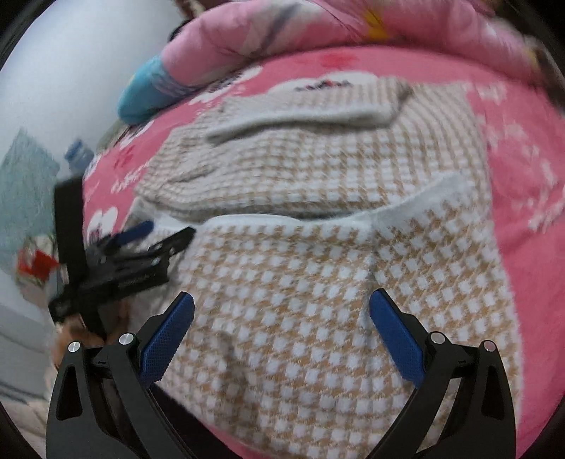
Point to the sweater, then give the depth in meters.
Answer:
(317, 282), 0.131 meters

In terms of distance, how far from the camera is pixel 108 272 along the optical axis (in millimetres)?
125

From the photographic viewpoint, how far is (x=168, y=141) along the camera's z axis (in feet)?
0.960

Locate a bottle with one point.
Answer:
(79, 155)

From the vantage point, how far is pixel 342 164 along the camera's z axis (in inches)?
6.18

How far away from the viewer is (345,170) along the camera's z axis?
155mm

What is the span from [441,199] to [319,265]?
9.2cm

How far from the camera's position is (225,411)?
99mm

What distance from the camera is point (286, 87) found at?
341 mm

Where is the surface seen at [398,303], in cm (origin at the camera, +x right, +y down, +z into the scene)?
(7.2, 4.2, 11.3)

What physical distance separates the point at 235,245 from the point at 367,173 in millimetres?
110

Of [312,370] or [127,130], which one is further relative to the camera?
[127,130]

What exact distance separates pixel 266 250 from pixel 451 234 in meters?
0.125

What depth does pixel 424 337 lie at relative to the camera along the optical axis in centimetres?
6.3

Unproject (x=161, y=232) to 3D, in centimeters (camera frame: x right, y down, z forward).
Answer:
(-13.4, -0.1, 22.0)

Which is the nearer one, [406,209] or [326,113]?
[406,209]

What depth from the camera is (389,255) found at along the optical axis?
121 millimetres

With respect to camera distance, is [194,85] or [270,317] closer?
[270,317]

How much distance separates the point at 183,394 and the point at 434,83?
1.591ft
